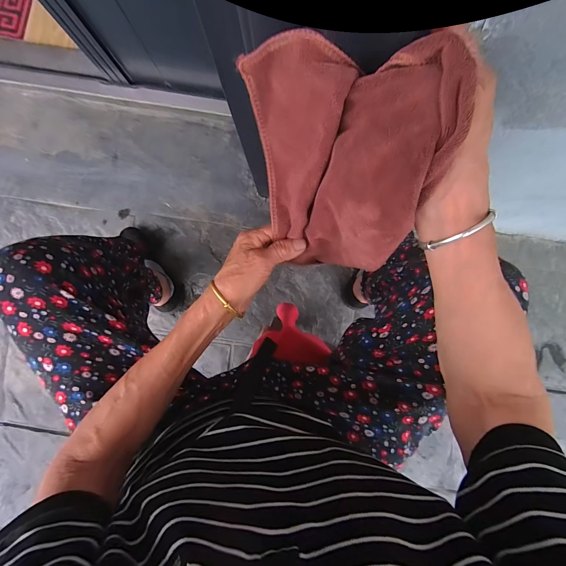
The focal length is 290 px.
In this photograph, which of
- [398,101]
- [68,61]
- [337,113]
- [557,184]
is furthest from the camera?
[68,61]

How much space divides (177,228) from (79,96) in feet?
1.326

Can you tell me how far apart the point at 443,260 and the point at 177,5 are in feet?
2.114

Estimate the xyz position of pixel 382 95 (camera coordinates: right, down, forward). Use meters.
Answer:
(0.072, -0.135, 0.208)

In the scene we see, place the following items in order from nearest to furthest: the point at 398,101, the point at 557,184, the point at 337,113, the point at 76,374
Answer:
1. the point at 398,101
2. the point at 337,113
3. the point at 76,374
4. the point at 557,184

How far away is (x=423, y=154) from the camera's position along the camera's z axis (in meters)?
0.204

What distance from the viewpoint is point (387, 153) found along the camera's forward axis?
0.711 feet

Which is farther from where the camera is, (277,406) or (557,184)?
(557,184)

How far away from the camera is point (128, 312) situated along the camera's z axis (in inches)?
15.33

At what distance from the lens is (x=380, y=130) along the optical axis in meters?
0.214

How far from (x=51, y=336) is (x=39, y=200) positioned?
64.9 centimetres

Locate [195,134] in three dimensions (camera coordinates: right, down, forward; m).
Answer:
(-0.223, -0.377, 0.736)

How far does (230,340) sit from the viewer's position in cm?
76.6

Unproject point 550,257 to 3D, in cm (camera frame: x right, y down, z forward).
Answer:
(69.5, -6.5, 75.2)

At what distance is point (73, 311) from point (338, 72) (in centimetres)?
35.2

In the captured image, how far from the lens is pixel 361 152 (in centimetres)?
22.6

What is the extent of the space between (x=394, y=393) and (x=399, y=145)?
0.858ft

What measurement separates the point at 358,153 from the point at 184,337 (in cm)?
23.6

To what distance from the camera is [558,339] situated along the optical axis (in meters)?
0.737

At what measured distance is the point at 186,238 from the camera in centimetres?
76.7

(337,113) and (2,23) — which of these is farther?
(2,23)

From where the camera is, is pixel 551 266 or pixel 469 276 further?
pixel 551 266

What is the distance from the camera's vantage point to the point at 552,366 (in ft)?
2.434
